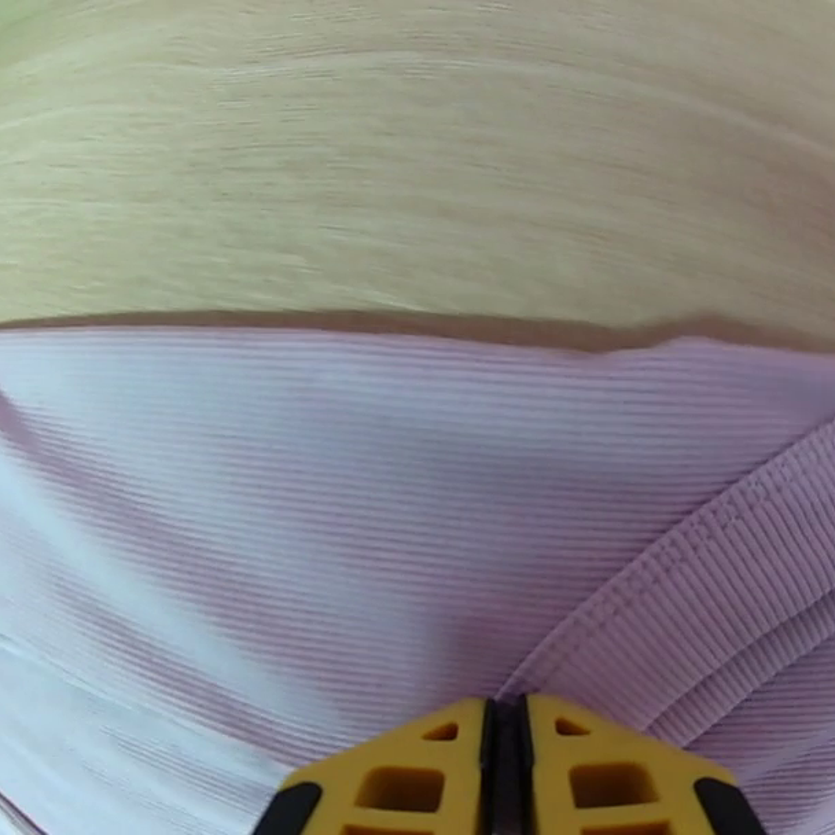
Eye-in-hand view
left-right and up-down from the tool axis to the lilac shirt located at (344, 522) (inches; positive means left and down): (+1, -1)
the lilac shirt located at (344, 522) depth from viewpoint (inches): 4
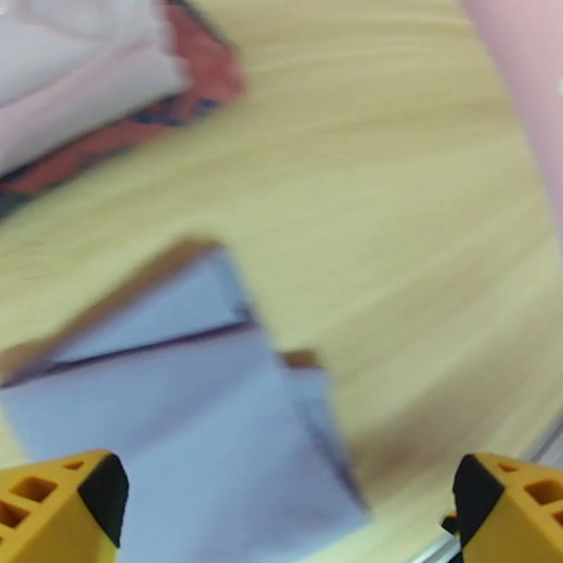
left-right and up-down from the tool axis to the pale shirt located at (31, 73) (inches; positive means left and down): (+7, -5)
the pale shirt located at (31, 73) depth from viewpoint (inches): 7
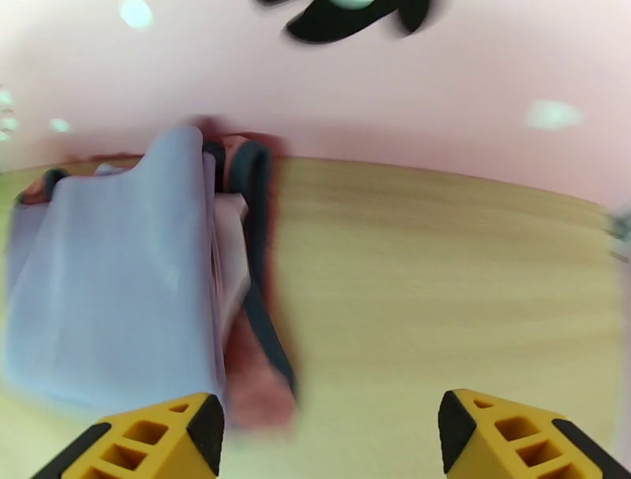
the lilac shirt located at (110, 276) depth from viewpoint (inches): 8
